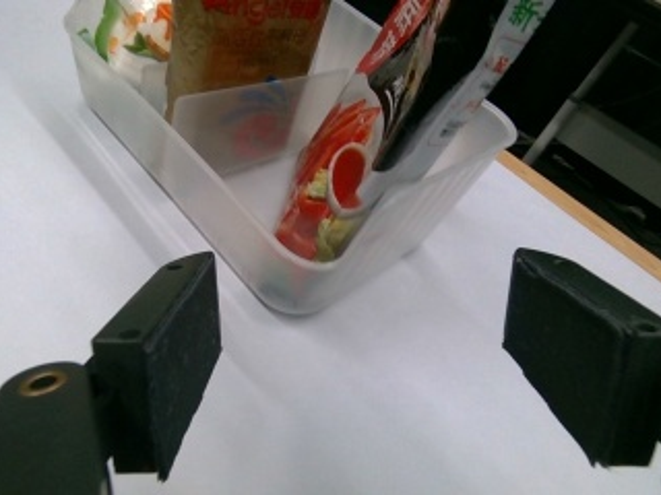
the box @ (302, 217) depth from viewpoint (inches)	7.7
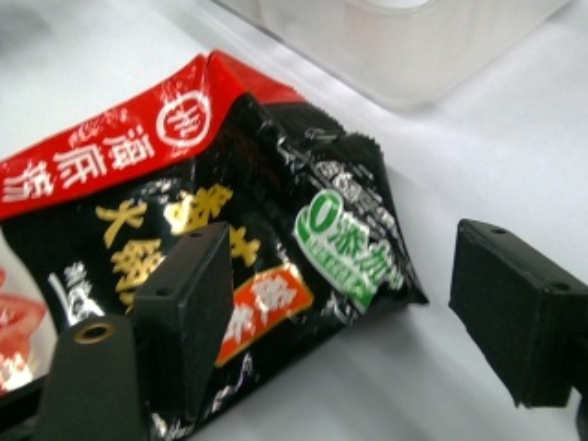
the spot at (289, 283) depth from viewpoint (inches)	4.6
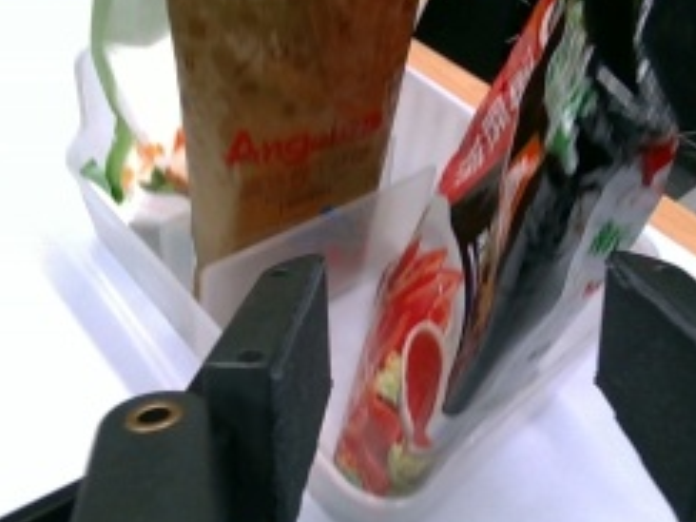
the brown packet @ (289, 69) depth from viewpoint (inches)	8.0
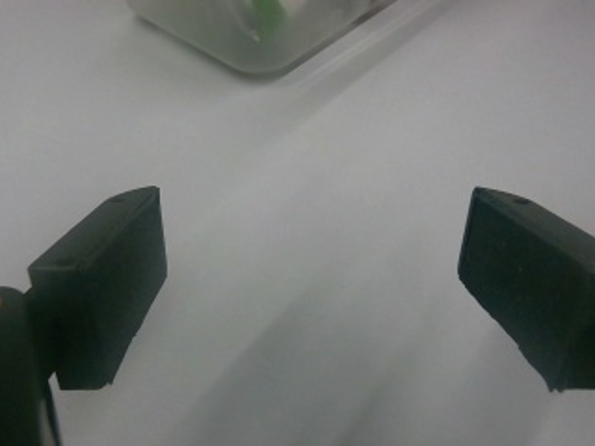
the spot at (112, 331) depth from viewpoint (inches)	3.0
